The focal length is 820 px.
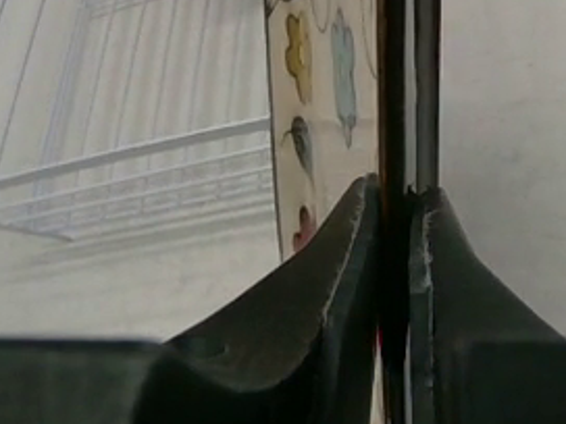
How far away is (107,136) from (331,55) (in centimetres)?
46.3

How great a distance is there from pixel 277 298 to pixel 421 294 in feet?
0.054

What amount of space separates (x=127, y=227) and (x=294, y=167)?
352mm

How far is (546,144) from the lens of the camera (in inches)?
16.80

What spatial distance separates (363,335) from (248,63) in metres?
0.504

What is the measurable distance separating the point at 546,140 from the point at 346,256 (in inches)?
13.81

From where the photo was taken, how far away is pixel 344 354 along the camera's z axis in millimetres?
76

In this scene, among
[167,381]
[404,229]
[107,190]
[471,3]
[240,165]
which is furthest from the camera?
[107,190]

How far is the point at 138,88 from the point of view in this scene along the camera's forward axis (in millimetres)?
623

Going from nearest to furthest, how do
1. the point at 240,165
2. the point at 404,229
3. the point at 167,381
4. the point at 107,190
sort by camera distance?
the point at 167,381 → the point at 404,229 → the point at 240,165 → the point at 107,190

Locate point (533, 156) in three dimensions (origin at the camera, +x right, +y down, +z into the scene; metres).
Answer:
(0.135, -0.029, 0.428)

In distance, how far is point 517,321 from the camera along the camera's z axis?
8.4 centimetres

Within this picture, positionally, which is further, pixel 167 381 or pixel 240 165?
pixel 240 165

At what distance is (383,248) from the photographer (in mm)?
110

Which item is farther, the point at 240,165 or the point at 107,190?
the point at 107,190

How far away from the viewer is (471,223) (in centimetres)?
43.4

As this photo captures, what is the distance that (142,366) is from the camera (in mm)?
36

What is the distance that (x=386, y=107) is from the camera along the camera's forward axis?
0.441ft

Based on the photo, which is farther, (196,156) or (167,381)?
(196,156)

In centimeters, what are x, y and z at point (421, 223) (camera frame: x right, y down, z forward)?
(2.0, 0.2, 12.0)

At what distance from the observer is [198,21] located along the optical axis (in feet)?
2.017

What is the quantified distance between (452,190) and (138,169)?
0.792 ft

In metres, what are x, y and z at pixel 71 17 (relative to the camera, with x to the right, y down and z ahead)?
(-0.172, -0.162, 0.699)
